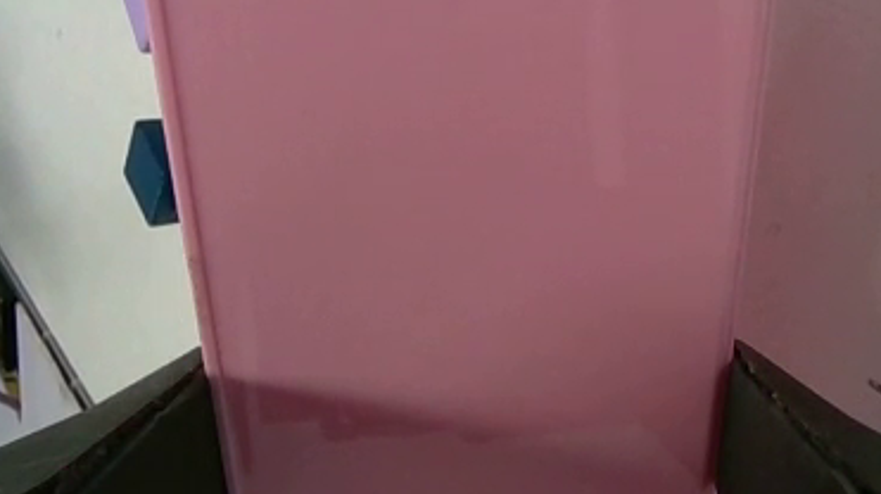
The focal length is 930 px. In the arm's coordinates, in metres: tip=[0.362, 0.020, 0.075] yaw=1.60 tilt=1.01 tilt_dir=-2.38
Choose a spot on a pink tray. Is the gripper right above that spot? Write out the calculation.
Pink tray: pixel (454, 27)
Going straight down, the gripper lands at: (486, 359)
Gap right in the picture ≈ 0.020 m (measured parallel to the ground, though from here the point appears left of the landing spot)
Gap up in the picture ≈ 0.050 m
Picture right, in the arm's axes = (cos(yaw), sin(yaw)) = (cos(1.60), sin(1.60)) = (-0.029, 1.000)
Picture up, in the arm's axes = (-sin(yaw), cos(yaw)) = (-1.000, -0.029)
Move = gap right × picture right + gap up × picture up = 0.020 × (-0.029, 1.000) + 0.050 × (-1.000, -0.029) = (-0.051, 0.019) m
Goal = tip + move = (0.362, 0.020) + (-0.051, 0.019) = (0.311, 0.039) m
Length of the move = √((-0.051)² + 0.019²) = 0.054 m
Lined up (within 0.02 m)? 0.054 ≥ 0.02, so no
